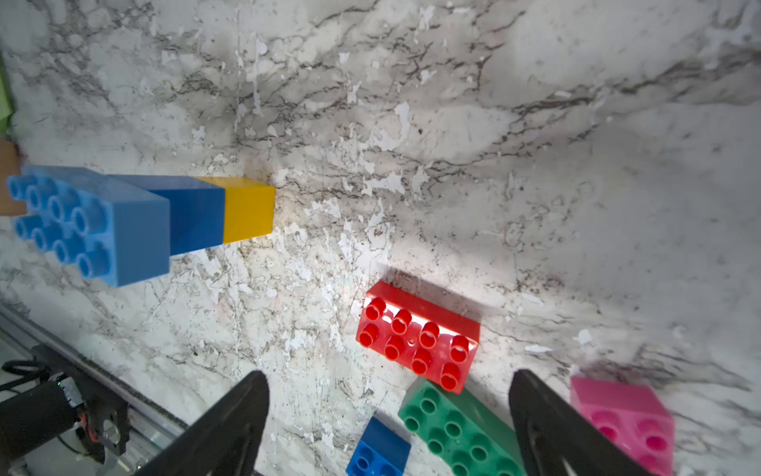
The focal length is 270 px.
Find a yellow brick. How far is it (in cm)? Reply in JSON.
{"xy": [249, 197], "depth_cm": 16.8}
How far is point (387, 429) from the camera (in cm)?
18.2
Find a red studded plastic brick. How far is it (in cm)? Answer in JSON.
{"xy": [426, 338], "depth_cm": 14.1}
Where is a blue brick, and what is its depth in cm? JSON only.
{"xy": [96, 220], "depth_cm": 9.5}
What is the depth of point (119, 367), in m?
0.313
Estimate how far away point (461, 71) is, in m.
0.133
